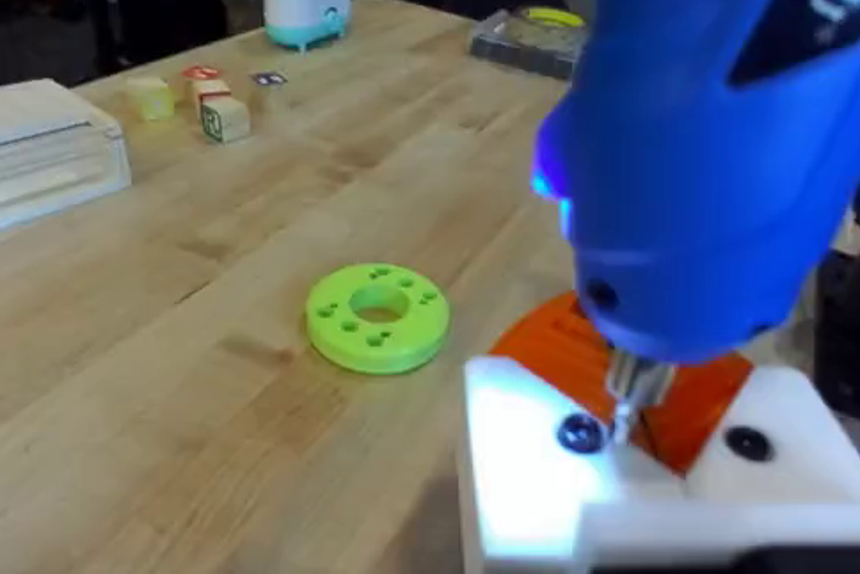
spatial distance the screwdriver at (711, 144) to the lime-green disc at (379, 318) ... 343 millimeters.
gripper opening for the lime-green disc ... 86 millimeters.
